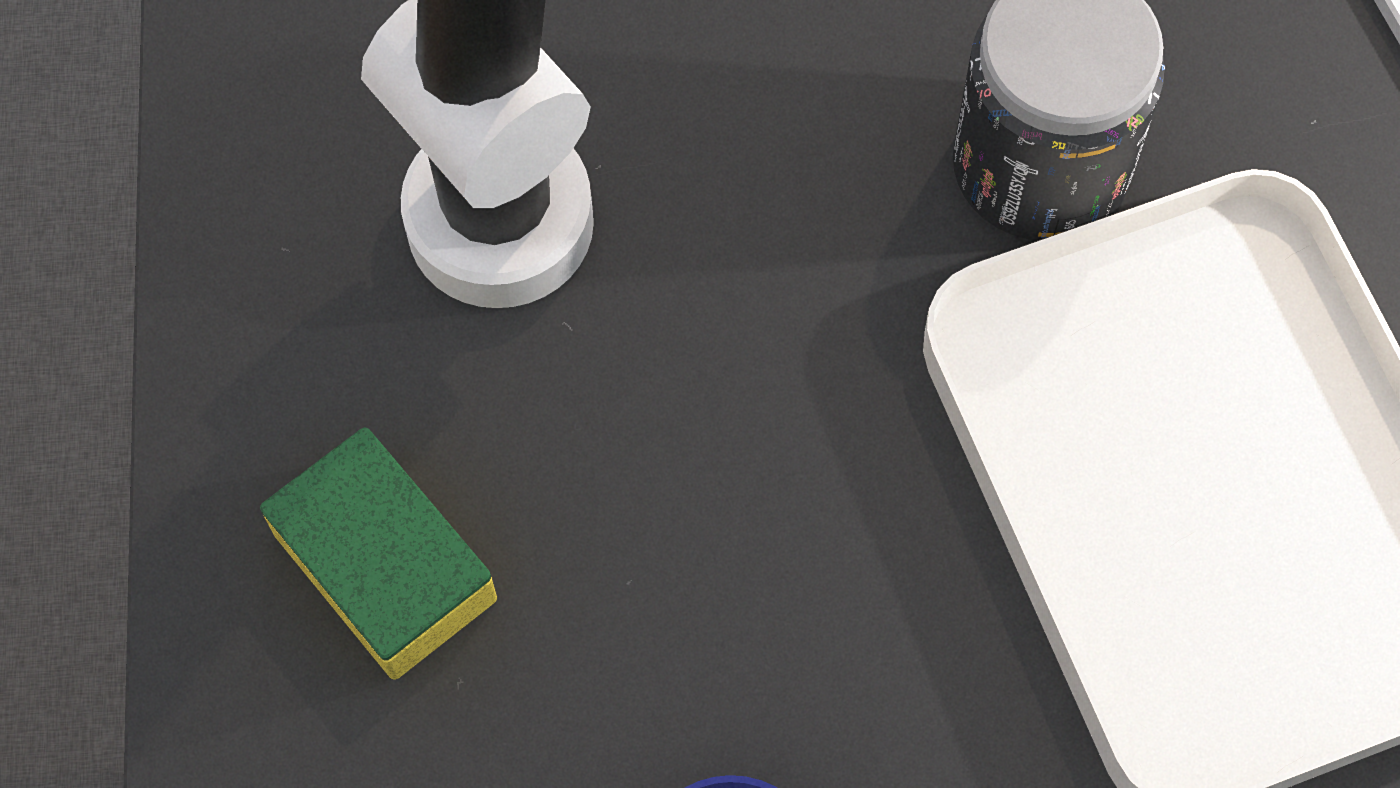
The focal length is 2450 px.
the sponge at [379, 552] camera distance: 110.7 centimetres
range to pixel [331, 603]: 112.6 centimetres
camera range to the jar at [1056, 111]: 109.5 centimetres
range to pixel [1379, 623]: 112.7 centimetres
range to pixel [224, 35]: 125.3 centimetres
